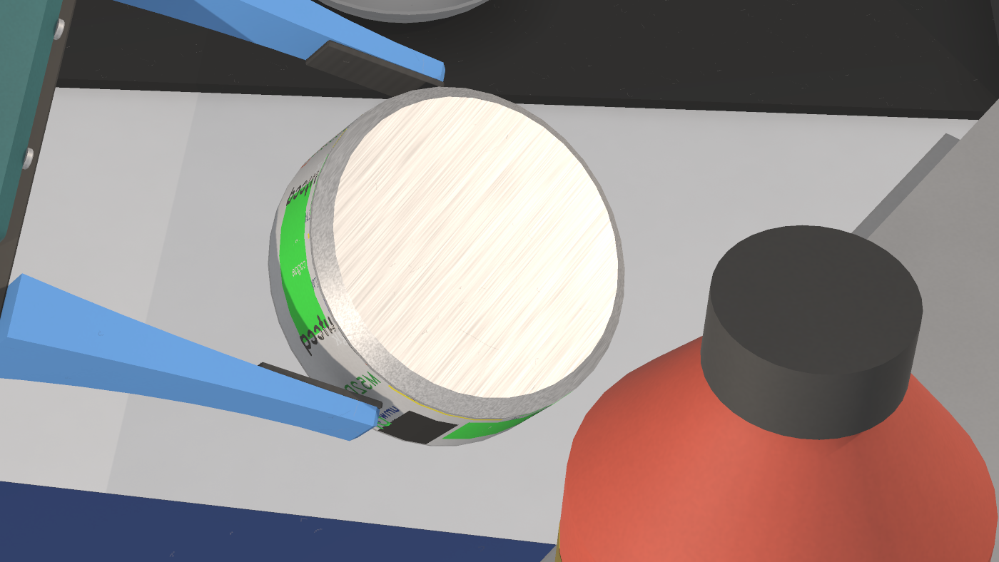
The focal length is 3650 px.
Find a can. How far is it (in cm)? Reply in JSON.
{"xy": [447, 265], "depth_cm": 88.3}
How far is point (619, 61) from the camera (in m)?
2.252
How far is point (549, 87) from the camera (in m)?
2.230
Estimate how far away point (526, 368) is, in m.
0.885
